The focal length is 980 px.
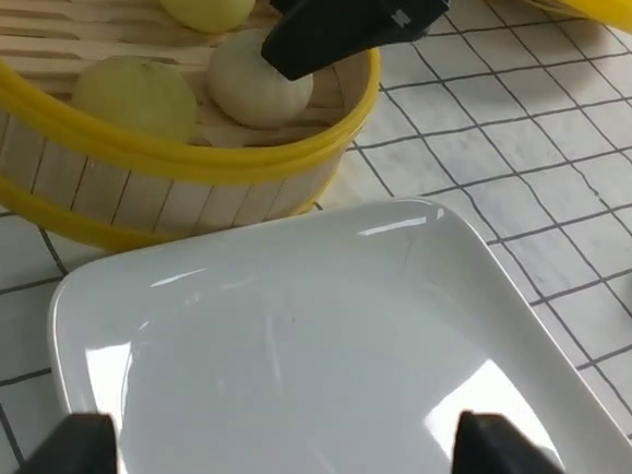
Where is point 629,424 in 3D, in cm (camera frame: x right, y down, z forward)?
(15.0, 9.0, 48.8)

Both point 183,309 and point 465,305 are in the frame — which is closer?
point 183,309

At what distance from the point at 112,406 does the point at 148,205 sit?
8.4cm

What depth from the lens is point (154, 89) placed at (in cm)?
40.7

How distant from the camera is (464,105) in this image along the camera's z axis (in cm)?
61.6

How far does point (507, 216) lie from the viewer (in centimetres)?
55.8

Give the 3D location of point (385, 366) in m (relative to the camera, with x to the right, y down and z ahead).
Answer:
(0.031, 0.057, 0.439)

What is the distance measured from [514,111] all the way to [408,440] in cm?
28.3

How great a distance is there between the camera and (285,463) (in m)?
0.386

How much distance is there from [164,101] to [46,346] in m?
0.112

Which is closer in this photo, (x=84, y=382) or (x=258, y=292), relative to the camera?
(x=84, y=382)

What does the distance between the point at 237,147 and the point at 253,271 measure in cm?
5.8

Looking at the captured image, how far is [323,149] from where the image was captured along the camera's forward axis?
0.433m

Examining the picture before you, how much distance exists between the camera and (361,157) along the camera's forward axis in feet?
1.780

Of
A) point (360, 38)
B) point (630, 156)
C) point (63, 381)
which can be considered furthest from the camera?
point (630, 156)

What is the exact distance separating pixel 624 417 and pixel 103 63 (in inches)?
11.73

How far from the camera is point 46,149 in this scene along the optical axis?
38.9 centimetres

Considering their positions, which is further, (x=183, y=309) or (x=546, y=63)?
(x=546, y=63)

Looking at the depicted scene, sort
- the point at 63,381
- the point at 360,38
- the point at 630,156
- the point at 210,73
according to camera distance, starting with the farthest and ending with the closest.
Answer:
the point at 630,156 > the point at 210,73 > the point at 360,38 > the point at 63,381

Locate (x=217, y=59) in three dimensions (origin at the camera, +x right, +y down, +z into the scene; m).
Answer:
(-0.046, -0.083, 0.456)

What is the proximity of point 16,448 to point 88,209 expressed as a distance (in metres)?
0.103

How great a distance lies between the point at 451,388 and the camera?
44.6 cm

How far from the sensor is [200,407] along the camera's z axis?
1.267 ft
